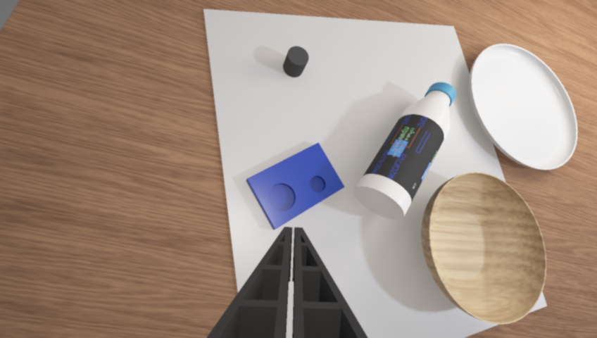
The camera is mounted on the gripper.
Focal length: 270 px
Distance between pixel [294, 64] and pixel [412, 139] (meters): 0.14
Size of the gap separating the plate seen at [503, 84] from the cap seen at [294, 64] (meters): 0.22
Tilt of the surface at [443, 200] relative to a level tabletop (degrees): 28
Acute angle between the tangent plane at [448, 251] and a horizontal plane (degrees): 0
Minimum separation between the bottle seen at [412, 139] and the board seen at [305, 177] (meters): 0.01
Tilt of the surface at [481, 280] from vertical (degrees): 67
